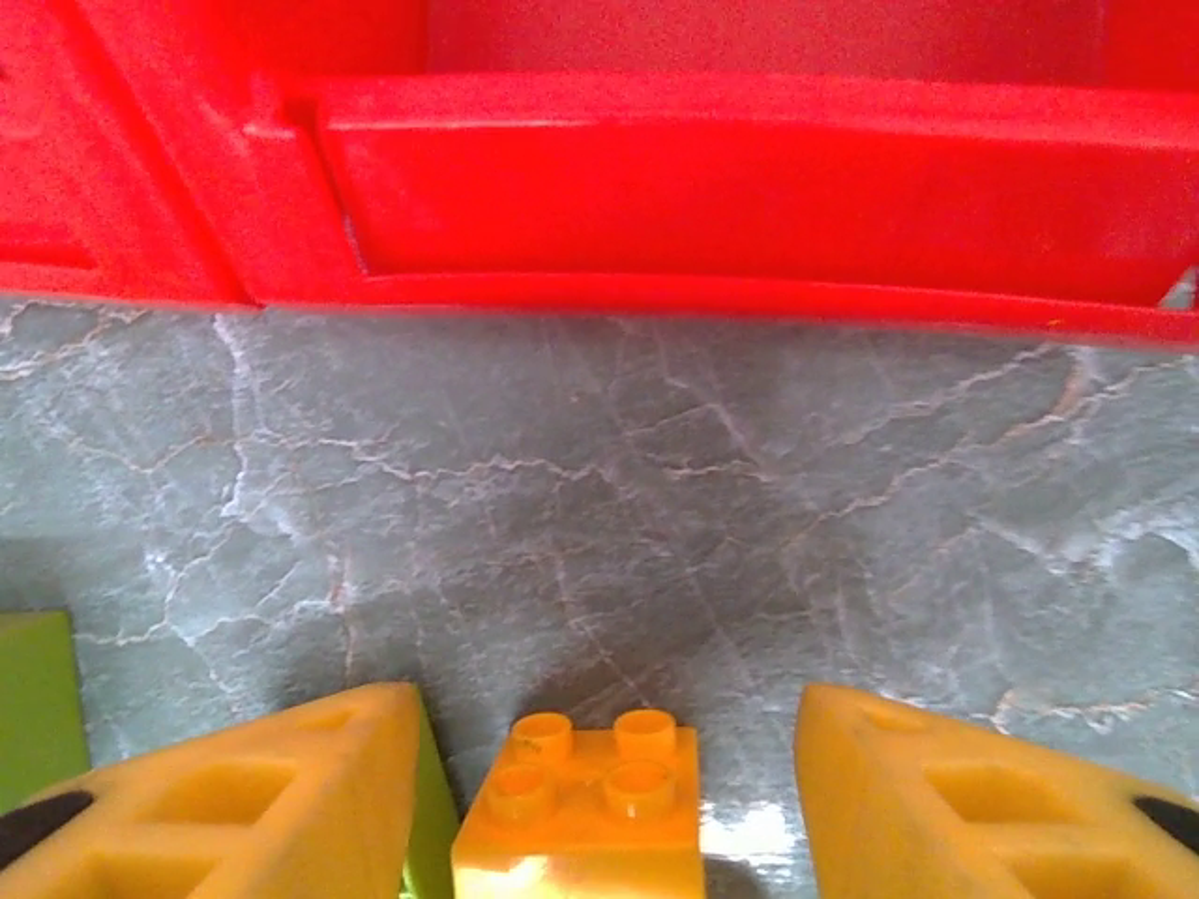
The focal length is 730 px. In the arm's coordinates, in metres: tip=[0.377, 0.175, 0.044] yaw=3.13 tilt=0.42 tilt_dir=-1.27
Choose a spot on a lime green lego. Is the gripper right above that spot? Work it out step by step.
Lime green lego: at (44, 744)
Spot straight below the gripper: (631, 650)
Offset right in the picture ≈ -0.098 m
Offset up in the picture ≈ -0.016 m
Picture right, in the arm's axes = (cos(yaw), sin(yaw)) = (cos(3.13), sin(3.13)) = (-1.000, 0.012)
Picture up, in the arm's axes = (-sin(yaw), cos(yaw)) = (-0.012, -1.000)
Move = offset right × picture right + offset up × picture up = -0.098 × (-1.000, 0.012) + (-0.016) × (-0.012, -1.000) = (0.098, 0.015) m
Target = tip + move = (0.377, 0.175) + (0.098, 0.015) = (0.475, 0.190) m
Distance to move = √(0.098² + 0.015²) = 0.099 m
Lined up (within 0.02 m)? 0.099 ≥ 0.02, so no
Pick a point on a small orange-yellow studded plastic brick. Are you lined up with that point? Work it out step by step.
Small orange-yellow studded plastic brick: at (585, 813)
Spot straight below the gripper: (631, 650)
Offset right in the picture ≈ -0.003 m
Offset up in the picture ≈ -0.014 m
Picture right, in the arm's axes = (cos(yaw), sin(yaw)) = (cos(3.13), sin(3.13)) = (-1.000, 0.012)
Picture up, in the arm's axes = (-sin(yaw), cos(yaw)) = (-0.012, -1.000)
Move = offset right × picture right + offset up × picture up = -0.003 × (-1.000, 0.012) + (-0.014) × (-0.012, -1.000) = (0.003, 0.014) m
Target = tip + move = (0.377, 0.175) + (0.003, 0.014) = (0.380, 0.189) m
Distance to move = √(0.003² + 0.014²) = 0.014 m
Lined up (within 0.02 m)? 0.014 < 0.02, so yes
